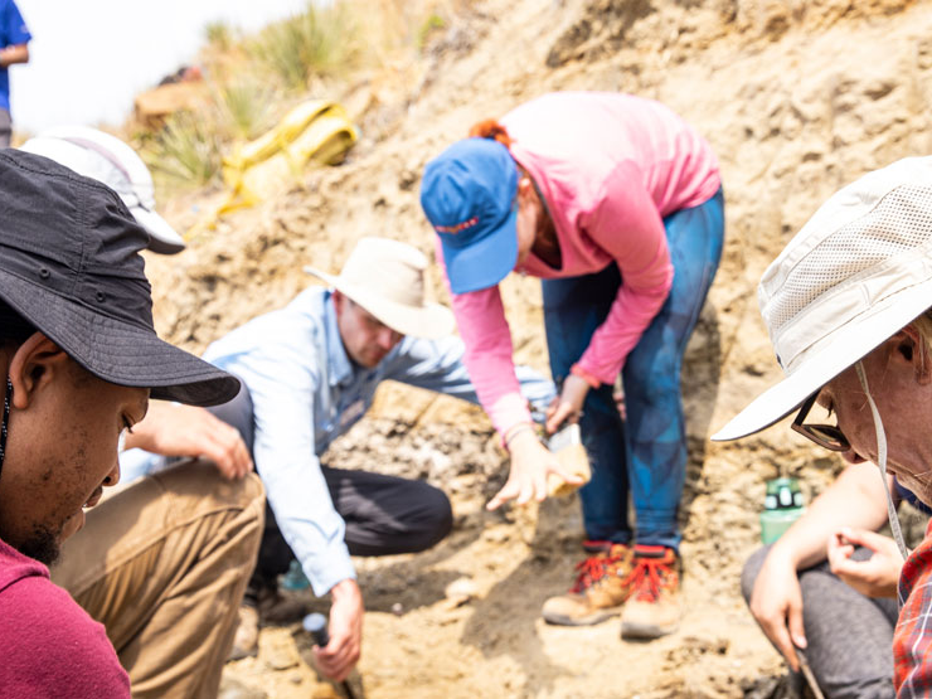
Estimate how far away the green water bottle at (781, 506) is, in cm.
290.8
